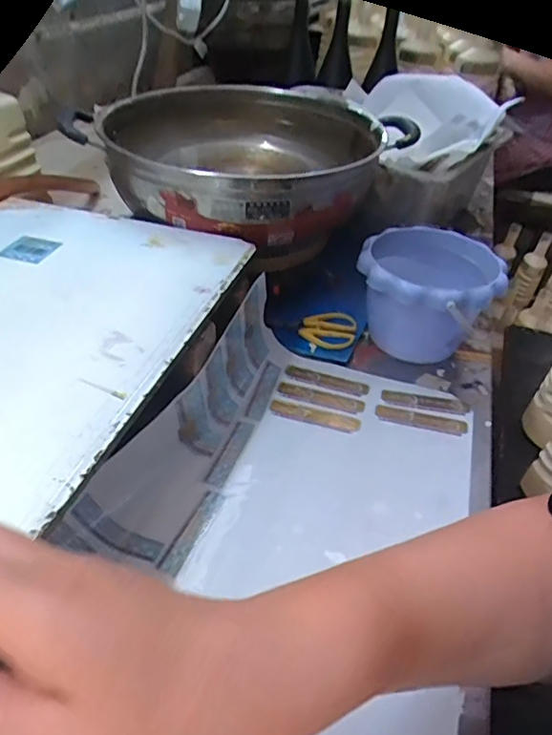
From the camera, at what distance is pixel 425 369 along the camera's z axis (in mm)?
644

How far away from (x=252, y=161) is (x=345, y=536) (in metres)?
0.498

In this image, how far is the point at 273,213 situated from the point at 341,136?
252mm

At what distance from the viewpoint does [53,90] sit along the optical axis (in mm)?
1132

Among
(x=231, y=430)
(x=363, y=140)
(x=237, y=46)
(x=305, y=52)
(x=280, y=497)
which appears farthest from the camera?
(x=237, y=46)

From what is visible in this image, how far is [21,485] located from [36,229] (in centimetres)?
32.6

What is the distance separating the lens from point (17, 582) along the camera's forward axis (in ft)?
0.581

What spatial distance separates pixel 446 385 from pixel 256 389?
0.700ft

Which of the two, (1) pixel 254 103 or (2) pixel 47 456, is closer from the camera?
(2) pixel 47 456

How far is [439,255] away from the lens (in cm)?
69.4

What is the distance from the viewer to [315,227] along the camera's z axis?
1.996 feet

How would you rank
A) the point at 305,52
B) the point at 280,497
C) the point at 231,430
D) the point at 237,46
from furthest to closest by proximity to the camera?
the point at 237,46 > the point at 305,52 > the point at 231,430 > the point at 280,497

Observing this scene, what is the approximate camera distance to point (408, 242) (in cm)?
70.6

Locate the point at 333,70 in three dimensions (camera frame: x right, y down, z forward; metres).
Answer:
(0.115, -0.590, 1.107)

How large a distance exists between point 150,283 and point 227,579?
0.847 feet

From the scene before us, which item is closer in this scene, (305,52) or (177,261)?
(177,261)

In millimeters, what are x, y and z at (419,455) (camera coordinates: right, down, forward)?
(140, 86, 544)

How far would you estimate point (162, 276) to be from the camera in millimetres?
507

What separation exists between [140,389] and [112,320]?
0.285ft

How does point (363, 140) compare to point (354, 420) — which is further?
point (363, 140)

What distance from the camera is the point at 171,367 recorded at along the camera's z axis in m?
0.423

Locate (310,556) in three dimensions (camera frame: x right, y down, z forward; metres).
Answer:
(0.028, 0.151, 0.444)

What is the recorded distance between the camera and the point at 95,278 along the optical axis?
50.6cm
